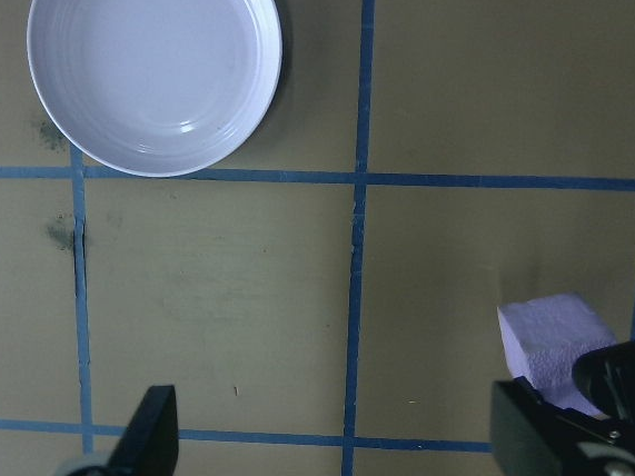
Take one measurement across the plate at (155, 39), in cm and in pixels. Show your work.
Actual size ≈ 19.6 cm
Opposite edges: (29, 59), (280, 59)
Apparent size = 280 - 29 = 251 px
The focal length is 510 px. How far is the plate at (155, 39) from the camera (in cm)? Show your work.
Depth = focal length · actual size / apparent size = 510 · 19.6 / 251 = 39.8 cm
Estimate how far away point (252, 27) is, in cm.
40.8
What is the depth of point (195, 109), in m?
0.424
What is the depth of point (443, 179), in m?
0.424
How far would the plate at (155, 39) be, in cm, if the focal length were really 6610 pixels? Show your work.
Depth = focal length · actual size / apparent size = 6610 · 19.6 / 251 = 516.2 cm
